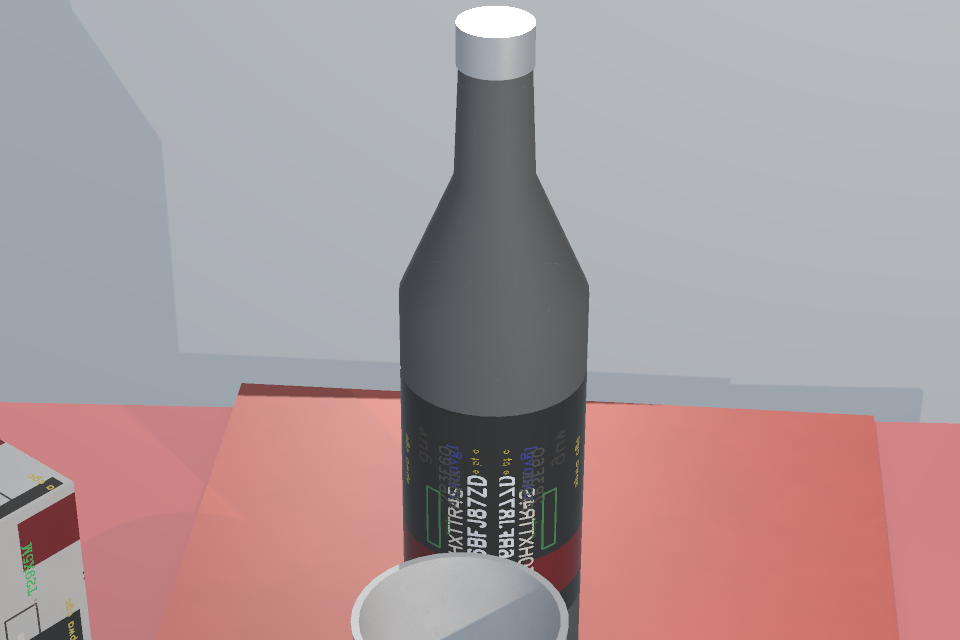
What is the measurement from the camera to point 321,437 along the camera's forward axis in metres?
1.12

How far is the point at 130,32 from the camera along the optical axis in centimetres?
130.3

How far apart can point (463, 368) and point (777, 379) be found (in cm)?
58.5

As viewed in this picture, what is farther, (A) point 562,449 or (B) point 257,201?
(B) point 257,201

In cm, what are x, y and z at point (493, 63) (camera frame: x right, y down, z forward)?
(0.5, -9.4, 81.5)

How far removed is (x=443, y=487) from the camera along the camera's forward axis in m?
0.89

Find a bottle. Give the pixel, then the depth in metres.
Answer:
[495,335], 0.850 metres

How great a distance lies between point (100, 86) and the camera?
1.32m

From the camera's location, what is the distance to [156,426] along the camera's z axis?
113.3 centimetres

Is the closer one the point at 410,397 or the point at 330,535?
the point at 410,397

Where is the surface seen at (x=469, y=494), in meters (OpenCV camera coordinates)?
(-0.004, 0.070, 0.889)

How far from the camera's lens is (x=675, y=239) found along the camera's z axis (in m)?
1.36

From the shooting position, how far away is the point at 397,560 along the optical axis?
103.5 cm

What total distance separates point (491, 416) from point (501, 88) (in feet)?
0.43

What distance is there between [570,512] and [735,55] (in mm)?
462

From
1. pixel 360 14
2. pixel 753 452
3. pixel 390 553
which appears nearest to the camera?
pixel 390 553

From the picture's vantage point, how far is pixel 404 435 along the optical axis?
906 millimetres

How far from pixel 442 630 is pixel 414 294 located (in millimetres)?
133
